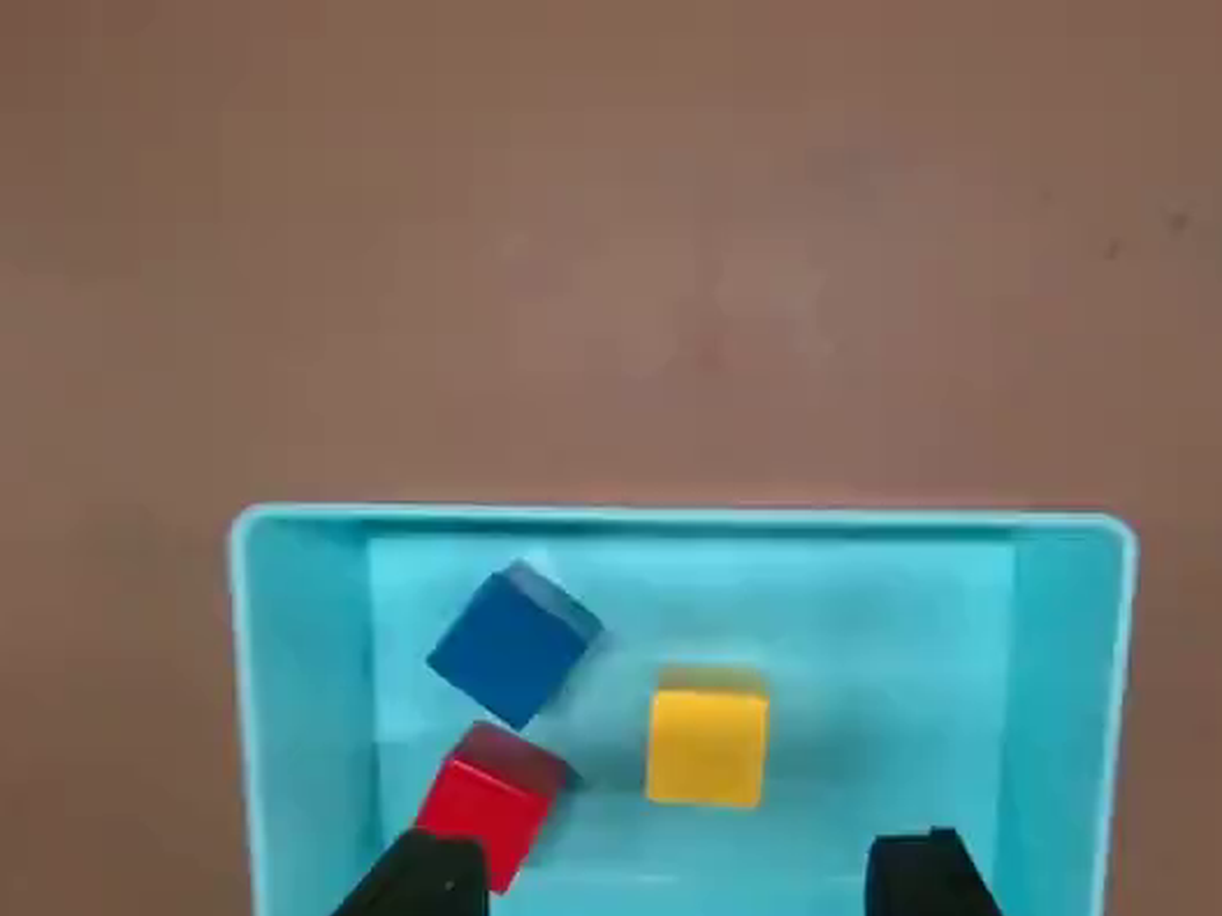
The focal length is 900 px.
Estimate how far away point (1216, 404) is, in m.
0.413
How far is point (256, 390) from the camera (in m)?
0.395
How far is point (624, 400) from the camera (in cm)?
40.2
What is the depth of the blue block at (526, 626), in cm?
38.1
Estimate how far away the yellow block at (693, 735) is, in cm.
38.0
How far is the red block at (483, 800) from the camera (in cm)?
37.4
